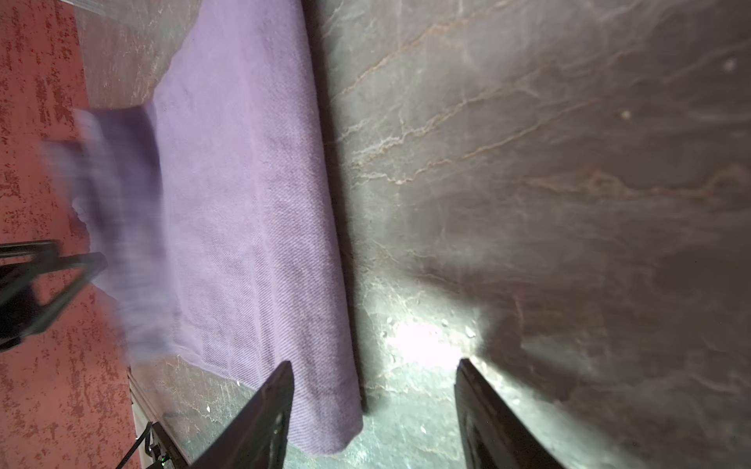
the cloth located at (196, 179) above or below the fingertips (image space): Above
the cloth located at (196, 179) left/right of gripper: Left
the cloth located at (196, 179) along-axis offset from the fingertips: 5 in
